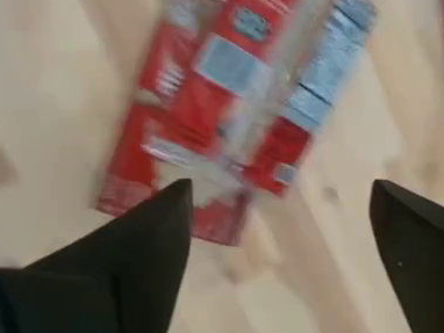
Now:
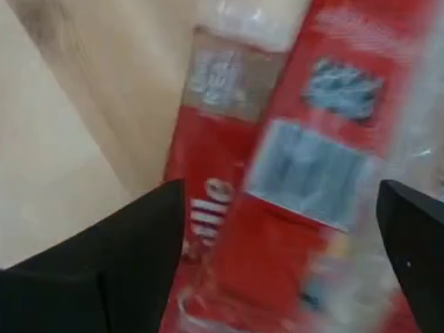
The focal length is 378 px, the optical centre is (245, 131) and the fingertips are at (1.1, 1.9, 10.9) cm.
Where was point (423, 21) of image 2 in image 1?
out of view
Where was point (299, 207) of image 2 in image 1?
[220, 82]
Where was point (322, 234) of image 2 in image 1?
[231, 98]
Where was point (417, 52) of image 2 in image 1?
[292, 12]
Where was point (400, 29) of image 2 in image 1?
out of view
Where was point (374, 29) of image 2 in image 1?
out of view
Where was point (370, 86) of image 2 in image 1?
[266, 25]
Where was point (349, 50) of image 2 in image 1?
[258, 4]
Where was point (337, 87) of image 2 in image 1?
[249, 23]
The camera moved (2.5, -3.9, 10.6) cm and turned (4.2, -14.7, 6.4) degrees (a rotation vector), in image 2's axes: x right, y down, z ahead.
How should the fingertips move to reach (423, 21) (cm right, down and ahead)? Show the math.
Match in image 1: out of view, so can't triangulate
Depth: about 12.6 cm
Right of the camera = (x - centre x) * depth / focal length = (423 - 245) * 12.6 / 378 = 5.9 cm
Down from the camera = (y - centre y) * depth / focal length = (21 - 131) * 12.6 / 378 = -3.7 cm
From the fingertips = (right, down, depth) - fingertips = (5.9, -3.7, 12.6) - (1.1, 1.9, 10.9) = (4.8, -5.6, 1.7) cm
Between the fingers? no
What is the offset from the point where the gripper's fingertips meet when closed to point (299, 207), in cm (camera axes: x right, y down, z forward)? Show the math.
Match in image 1: (220, 82)
Lens distortion: small
Without the rotation = (220, 82) rotated by (-4.2, 14.7, -6.4) degrees = (314, 107)
Shift in y = 107 - 207 = -100 px
Pixels from centre = 107 - 131 = -24 px
Depth = (focal length * move down - pixels from centre * move ahead) / shift = (378 * (-3.9) - (-24) * 10.6) / (-100) = (-1474.2 - (-254.4)) / (-100) = -1219.8 / (-100) = 12.2 cm
Right of the camera = (x - centre x) * depth / focal length = (299 - 245) * 12.2 / 378 = 1.7 cm
Down from the camera = (y - centre y) * depth / focal length = (207 - 131) * 12.2 / 378 = 2.5 cm
From the fingertips = (right, down, depth) - fingertips = (1.7, 2.5, 12.2) - (1.1, 1.9, 10.9) = (0.6, 0.6, 1.3) cm
Between the fingers? maybe
